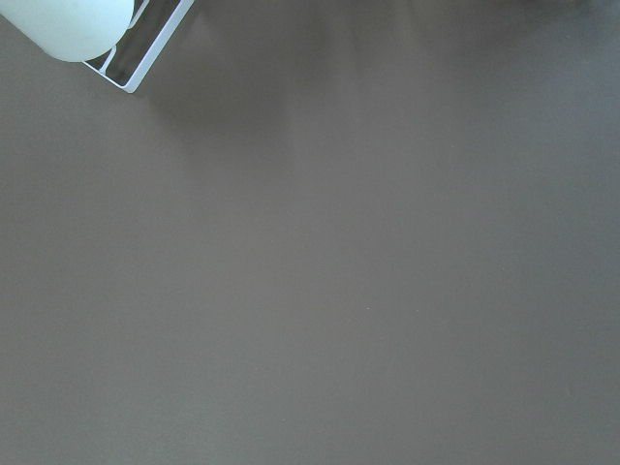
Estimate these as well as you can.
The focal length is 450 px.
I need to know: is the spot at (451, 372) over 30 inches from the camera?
Nope.
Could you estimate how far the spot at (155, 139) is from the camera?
About 14.5 inches.
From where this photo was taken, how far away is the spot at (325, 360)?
About 14.2 inches.
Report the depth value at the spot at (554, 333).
About 13.7 inches.
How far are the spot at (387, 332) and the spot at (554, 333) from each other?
About 5.0 inches.
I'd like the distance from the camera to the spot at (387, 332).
About 14.0 inches.
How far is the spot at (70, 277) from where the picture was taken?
About 14.8 inches.
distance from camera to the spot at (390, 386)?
About 14.0 inches.
